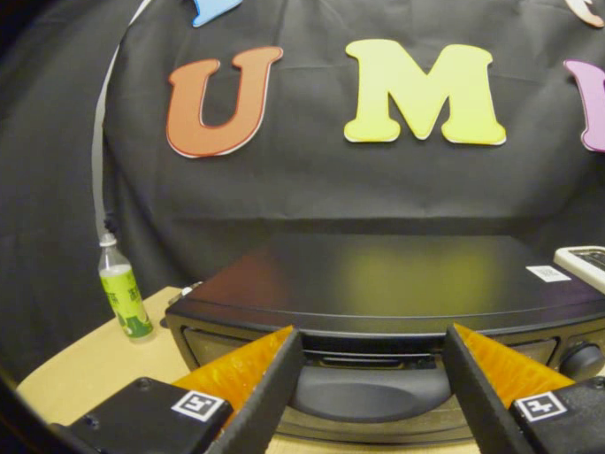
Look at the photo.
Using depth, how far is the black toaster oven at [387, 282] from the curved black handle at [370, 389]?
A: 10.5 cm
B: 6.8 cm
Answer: A
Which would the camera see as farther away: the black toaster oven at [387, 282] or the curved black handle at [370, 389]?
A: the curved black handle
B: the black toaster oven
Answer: B
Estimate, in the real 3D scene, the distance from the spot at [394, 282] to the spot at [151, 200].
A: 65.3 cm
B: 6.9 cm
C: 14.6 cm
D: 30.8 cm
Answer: A
